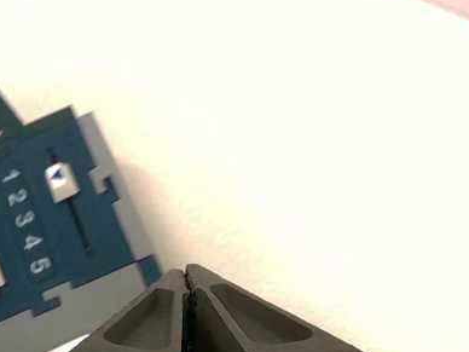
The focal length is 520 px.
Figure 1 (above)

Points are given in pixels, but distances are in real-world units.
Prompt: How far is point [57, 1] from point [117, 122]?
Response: about 142 millimeters

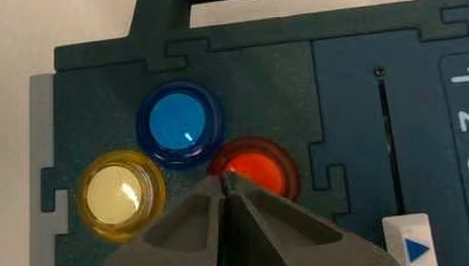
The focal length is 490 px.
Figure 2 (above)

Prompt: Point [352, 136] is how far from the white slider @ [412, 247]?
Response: about 40 millimeters

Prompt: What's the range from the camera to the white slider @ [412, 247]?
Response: about 150 millimeters

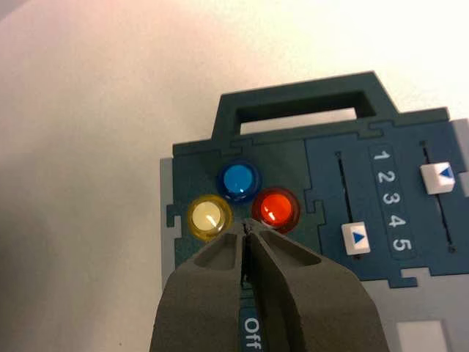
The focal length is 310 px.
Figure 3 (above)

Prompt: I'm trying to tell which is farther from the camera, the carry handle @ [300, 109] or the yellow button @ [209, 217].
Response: the carry handle

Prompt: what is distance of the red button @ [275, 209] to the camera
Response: about 206 millimeters

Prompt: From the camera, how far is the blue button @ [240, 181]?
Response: about 215 millimeters

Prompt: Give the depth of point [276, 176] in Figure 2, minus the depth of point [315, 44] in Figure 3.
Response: -181 millimeters

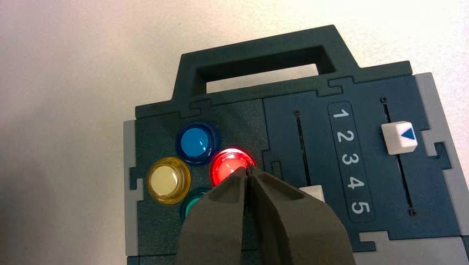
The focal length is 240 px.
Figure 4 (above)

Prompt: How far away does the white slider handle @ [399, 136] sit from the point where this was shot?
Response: about 132 millimeters

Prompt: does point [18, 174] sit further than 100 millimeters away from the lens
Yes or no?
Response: yes

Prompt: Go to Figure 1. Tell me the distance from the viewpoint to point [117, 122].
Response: about 401 millimeters

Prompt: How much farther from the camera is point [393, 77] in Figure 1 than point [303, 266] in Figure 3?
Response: 330 millimeters

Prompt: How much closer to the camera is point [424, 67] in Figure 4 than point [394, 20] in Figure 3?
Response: 107 millimeters

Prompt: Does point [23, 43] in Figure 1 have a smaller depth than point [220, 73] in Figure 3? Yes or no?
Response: no

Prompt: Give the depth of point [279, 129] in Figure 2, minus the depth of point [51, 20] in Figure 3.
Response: -241 millimeters

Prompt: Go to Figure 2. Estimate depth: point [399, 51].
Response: about 173 millimeters

